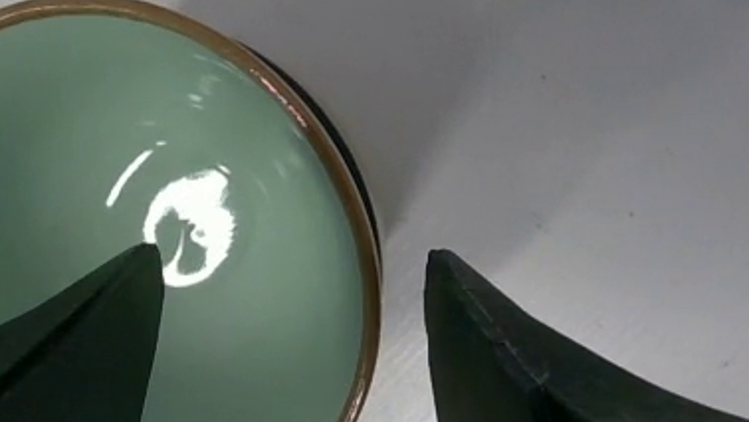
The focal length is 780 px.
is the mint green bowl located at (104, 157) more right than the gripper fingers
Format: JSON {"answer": false}
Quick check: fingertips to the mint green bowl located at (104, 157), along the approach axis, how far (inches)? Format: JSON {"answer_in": 1.6}
